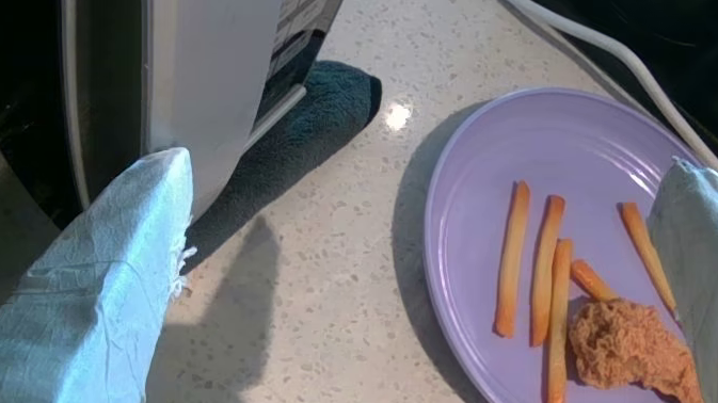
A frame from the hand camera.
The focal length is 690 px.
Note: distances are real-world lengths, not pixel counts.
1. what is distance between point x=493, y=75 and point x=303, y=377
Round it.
21cm
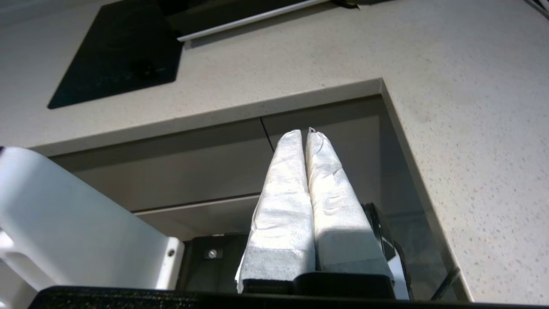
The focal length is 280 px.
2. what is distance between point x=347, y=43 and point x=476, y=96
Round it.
24cm
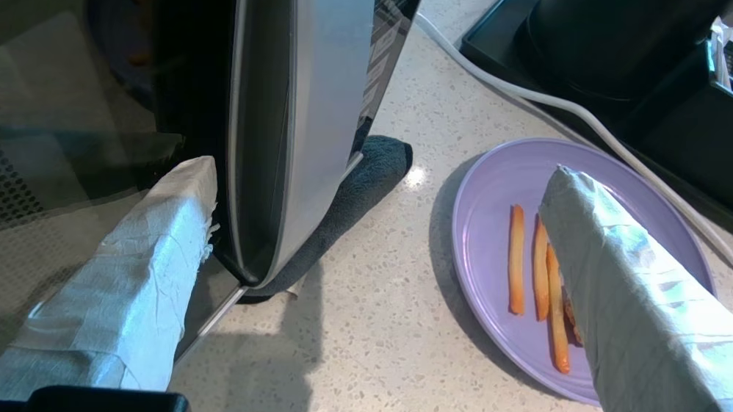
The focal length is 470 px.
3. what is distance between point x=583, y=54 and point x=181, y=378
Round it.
39cm
